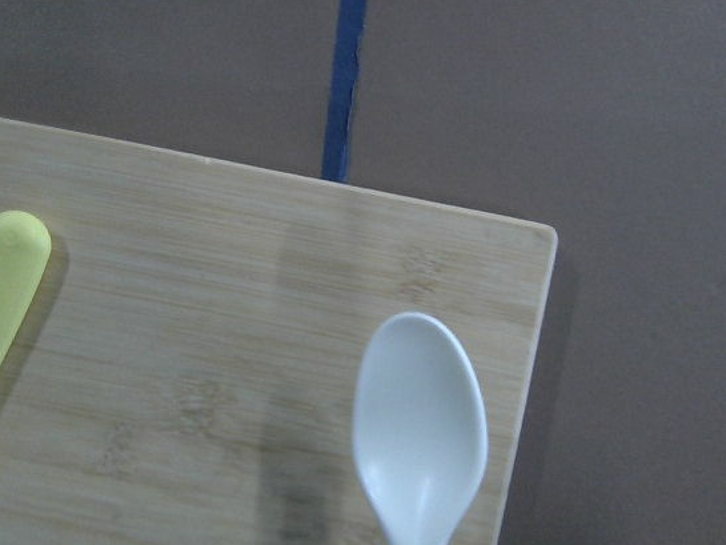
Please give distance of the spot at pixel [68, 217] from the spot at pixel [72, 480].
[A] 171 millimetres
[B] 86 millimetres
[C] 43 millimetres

B

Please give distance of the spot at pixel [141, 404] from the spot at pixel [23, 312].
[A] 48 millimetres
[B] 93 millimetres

A

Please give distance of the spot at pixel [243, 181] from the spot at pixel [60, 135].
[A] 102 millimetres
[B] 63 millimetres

B

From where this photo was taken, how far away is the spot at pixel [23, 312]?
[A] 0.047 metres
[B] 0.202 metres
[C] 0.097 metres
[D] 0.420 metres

B

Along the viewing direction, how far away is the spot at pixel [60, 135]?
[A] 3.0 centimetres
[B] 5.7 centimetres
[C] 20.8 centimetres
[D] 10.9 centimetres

C

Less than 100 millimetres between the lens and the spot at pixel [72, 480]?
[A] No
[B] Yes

A

